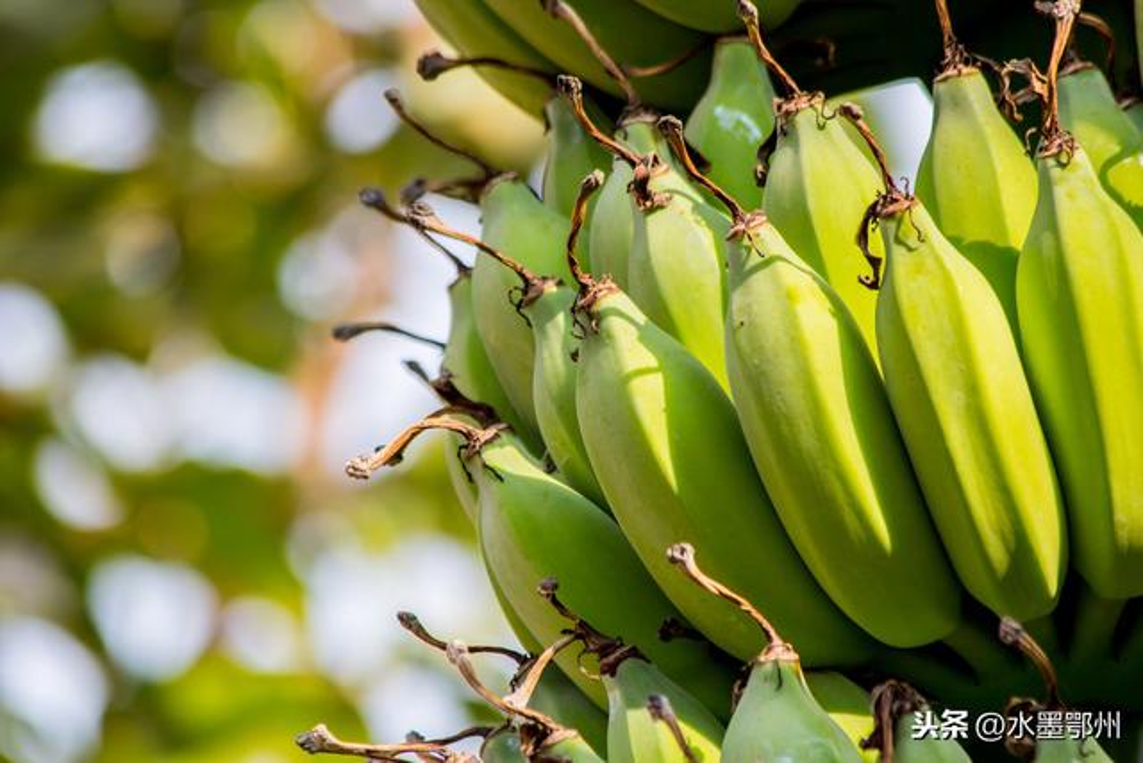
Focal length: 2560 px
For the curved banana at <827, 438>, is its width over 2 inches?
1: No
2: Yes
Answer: 1
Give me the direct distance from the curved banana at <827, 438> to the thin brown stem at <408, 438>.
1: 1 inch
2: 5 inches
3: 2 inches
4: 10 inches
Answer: 2
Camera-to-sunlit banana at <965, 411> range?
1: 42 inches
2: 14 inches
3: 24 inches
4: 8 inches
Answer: 3
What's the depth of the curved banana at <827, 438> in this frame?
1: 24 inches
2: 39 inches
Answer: 1
